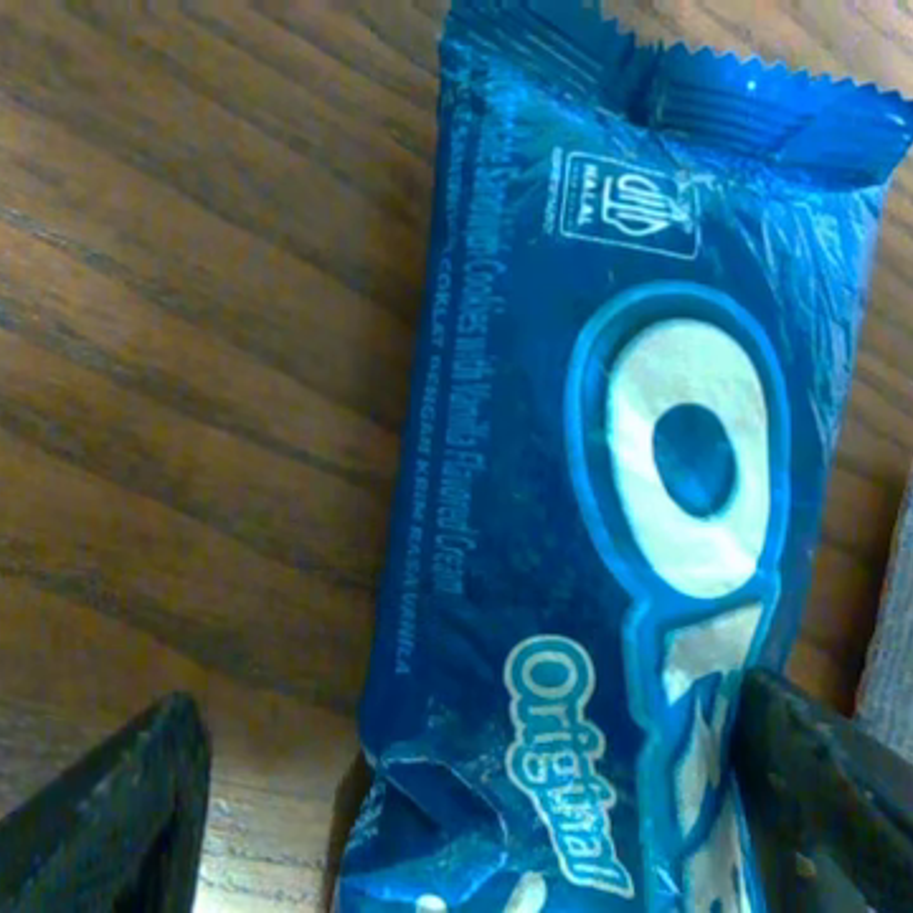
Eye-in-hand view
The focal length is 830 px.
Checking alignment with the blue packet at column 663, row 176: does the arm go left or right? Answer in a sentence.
Aligning the TCP with the blue packet at column 663, row 176 requires a shift to the right.
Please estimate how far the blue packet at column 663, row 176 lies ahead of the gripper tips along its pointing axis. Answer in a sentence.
The fingertips would draw level with the blue packet at column 663, row 176 after a forward move of 1.7 centimeters.
